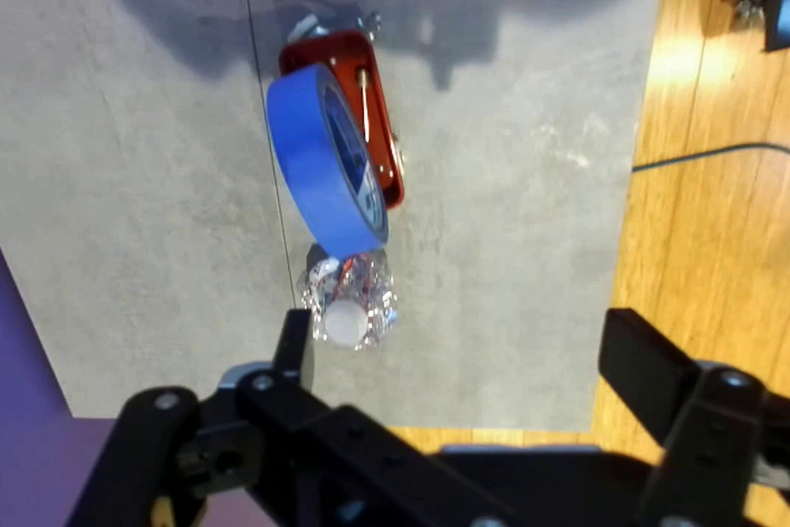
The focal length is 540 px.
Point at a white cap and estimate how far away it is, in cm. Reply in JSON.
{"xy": [344, 315], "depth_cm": 34.0}
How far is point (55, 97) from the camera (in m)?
0.352
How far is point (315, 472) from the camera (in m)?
0.092
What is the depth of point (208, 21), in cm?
31.9
